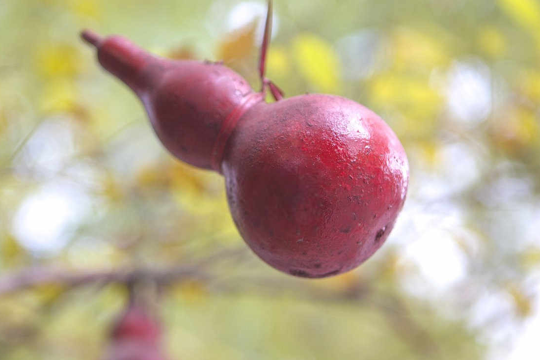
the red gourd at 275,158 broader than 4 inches Nope
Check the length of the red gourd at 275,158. 5.7 inches
